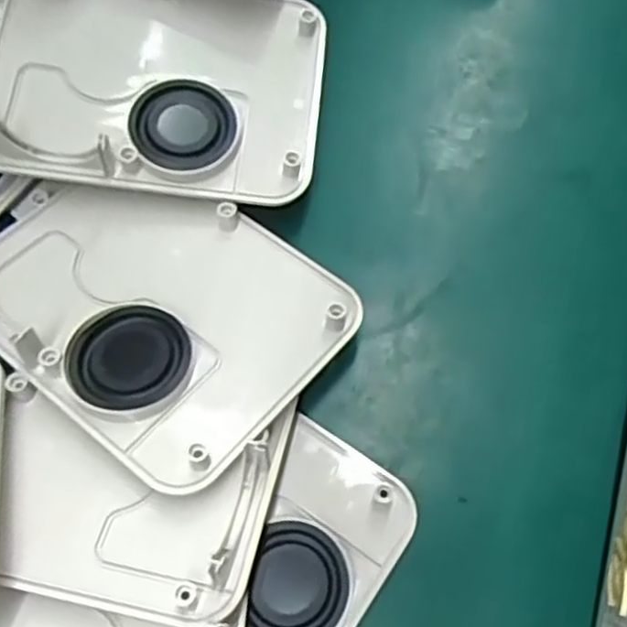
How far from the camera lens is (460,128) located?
0.31 m

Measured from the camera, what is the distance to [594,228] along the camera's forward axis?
0.28 metres

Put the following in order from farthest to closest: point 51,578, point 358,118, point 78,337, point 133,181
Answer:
point 358,118, point 133,181, point 78,337, point 51,578

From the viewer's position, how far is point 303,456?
0.26 m

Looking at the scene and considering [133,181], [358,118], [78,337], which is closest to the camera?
[78,337]

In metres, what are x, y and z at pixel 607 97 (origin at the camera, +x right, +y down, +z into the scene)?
(0.127, -0.093, 0.312)

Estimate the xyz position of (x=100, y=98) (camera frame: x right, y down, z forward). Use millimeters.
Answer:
(-82, -83, 286)

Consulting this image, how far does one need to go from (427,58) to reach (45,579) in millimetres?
255

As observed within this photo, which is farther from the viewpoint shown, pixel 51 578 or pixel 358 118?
pixel 358 118

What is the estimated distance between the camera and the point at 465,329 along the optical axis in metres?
0.28

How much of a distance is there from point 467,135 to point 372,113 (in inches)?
1.64

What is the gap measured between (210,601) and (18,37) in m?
0.23

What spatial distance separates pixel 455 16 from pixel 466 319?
0.15 metres

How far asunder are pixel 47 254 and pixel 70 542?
0.11 m

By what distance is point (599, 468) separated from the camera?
25.2 centimetres

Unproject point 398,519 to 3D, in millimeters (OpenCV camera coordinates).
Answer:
(29, 71, 248)

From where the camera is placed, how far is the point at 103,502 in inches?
9.15

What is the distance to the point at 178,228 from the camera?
11.12 inches

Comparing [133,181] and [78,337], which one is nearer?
[78,337]

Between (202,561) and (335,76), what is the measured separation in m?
0.20

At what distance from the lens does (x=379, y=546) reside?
24.4 centimetres

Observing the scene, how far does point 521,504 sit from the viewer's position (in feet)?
0.82
